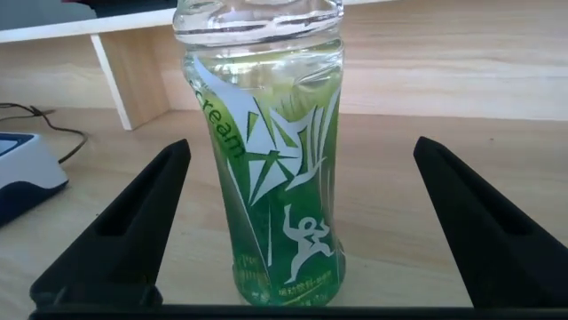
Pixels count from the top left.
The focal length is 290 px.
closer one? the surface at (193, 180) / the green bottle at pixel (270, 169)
The green bottle at pixel (270, 169).
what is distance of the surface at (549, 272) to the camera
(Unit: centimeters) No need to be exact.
7 centimeters.
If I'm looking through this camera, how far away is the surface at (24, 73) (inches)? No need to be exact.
25 inches.
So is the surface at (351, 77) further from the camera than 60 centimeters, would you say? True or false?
False.
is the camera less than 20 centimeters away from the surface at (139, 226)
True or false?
True.
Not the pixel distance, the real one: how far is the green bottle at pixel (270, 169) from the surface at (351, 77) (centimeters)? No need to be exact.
34 centimeters.
